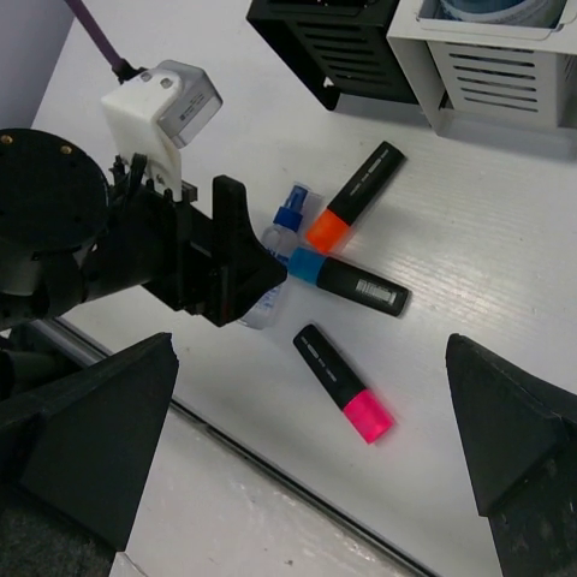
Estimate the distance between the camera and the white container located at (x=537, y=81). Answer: approx. 26.7 cm
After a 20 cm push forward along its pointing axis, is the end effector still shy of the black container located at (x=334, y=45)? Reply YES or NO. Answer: YES
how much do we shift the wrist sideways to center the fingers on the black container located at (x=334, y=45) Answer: 0.9 cm to the right
